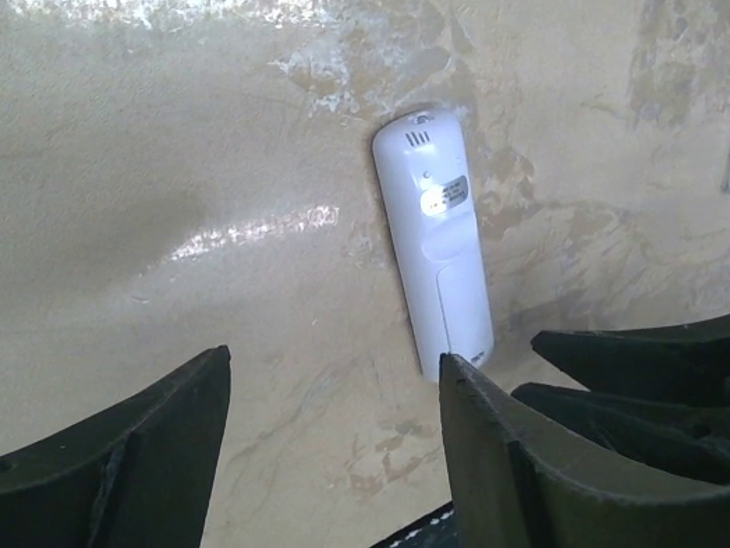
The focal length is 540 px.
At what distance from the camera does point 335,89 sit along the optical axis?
0.743 ft

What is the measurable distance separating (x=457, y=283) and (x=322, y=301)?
0.067 metres

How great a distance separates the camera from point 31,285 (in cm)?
18.6

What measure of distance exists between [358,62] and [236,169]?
0.070 meters

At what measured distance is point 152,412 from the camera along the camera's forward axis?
0.097m

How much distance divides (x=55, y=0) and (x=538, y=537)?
195 mm

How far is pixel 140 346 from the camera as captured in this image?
213mm

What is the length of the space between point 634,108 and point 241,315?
0.273 meters

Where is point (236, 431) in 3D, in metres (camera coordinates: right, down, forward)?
(-0.059, 0.072, 0.248)

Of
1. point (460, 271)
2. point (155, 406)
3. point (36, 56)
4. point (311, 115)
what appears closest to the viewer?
point (155, 406)

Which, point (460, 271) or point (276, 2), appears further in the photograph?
point (460, 271)

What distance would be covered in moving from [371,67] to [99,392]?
17.3cm

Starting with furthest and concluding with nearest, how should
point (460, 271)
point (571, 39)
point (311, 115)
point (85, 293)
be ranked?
point (571, 39), point (460, 271), point (311, 115), point (85, 293)

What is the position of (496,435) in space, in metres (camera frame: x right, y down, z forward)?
(0.021, 0.026, 0.088)

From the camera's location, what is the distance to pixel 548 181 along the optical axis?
1.027 ft

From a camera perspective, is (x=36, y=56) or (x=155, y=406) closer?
(x=155, y=406)

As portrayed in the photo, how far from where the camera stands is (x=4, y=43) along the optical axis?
0.164 meters

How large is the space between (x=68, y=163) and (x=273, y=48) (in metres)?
0.086

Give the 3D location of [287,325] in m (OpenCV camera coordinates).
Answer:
(-0.035, 0.023, 0.247)

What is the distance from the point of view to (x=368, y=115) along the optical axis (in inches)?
9.39

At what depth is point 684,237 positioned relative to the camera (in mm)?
414

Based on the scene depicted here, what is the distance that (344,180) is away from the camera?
0.792 ft

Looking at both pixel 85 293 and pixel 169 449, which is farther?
pixel 85 293
